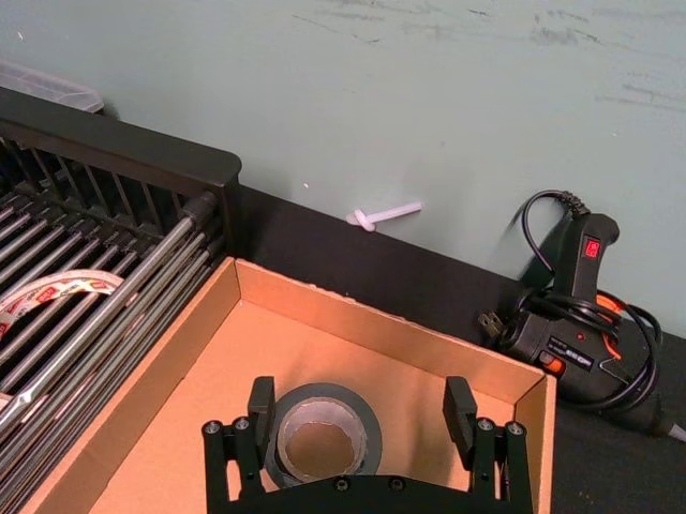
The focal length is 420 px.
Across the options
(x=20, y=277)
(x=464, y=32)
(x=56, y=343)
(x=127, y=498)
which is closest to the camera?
(x=127, y=498)

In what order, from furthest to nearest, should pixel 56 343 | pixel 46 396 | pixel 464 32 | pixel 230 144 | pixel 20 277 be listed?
1. pixel 230 144
2. pixel 20 277
3. pixel 56 343
4. pixel 464 32
5. pixel 46 396

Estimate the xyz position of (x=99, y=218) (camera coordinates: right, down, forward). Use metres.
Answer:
(-0.184, -0.033, 0.313)

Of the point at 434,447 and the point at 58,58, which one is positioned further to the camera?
the point at 58,58

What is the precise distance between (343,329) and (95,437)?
0.142 metres

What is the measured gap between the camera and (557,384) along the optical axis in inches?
9.42

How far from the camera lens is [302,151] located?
13.19 inches

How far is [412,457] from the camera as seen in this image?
0.750ft

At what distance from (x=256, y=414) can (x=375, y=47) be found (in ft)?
0.717

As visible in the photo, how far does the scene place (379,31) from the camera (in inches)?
9.78

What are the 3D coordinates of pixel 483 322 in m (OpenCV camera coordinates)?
(0.090, 0.039, 0.274)

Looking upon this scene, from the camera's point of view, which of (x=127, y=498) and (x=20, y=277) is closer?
(x=127, y=498)

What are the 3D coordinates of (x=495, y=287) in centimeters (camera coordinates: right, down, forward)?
(11.2, 1.8, 31.5)

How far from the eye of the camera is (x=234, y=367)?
257 millimetres

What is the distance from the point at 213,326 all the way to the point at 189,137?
0.198 m

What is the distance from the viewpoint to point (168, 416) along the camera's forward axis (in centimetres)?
23.5

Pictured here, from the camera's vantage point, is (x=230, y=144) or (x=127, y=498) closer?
(x=127, y=498)

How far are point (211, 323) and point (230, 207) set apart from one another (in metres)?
0.074

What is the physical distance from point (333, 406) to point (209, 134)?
0.262 m

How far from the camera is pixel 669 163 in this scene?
0.232 m

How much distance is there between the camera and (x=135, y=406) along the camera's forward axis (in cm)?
21.3

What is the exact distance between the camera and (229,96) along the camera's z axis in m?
0.328

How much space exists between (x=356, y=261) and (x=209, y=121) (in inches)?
6.83
